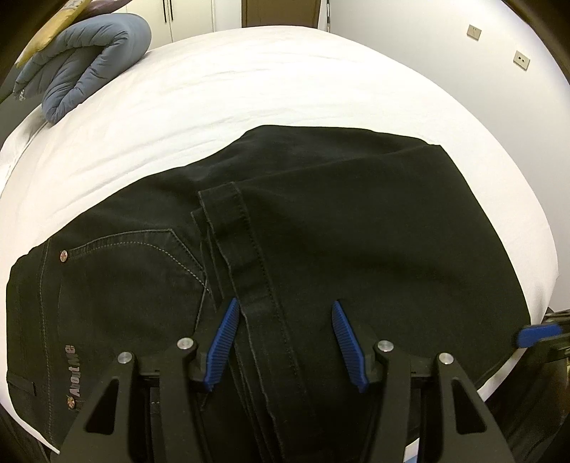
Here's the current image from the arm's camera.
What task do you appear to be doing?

I appear to be folding a pair of black pants.

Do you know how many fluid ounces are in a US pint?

16 fluid ounces

please estimate depth for the black pants at pixel (320, 231)
(Unit: mm) No need to be exact.

153

Tell me the distance from the viewpoint to point (383, 362). (Unit: mm) No need to be exact.

75

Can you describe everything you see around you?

A pair of black denim pants lies partly folded on a round-edged white surface, with a gripper's dark jaws and blue tips in front of it. A rolled grey-blue padded item and something yellowish sit at the upper left, and a pale wall with two small socket-like plates is at the upper right. Part of another blue-tipped device shows at the right edge.

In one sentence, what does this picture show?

It shows a gripper with blue tips reaching over black denim pants that are partly folded on a white surface.

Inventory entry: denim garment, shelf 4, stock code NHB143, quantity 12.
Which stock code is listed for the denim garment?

NHB143

